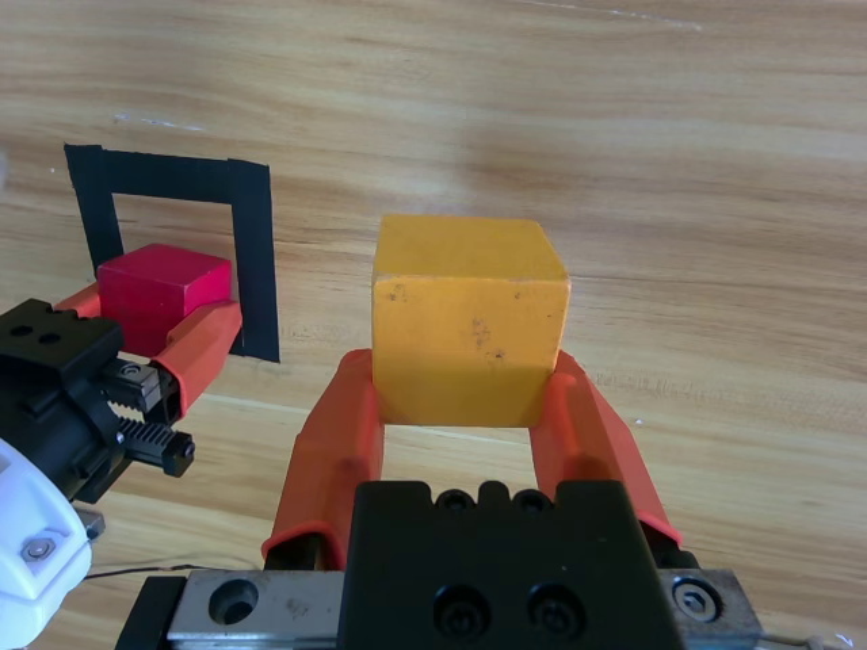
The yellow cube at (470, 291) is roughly 0.043m across.
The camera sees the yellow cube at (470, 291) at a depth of 0.116m.
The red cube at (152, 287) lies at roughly 0.221m from the camera.
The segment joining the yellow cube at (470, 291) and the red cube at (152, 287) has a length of 0.164m.
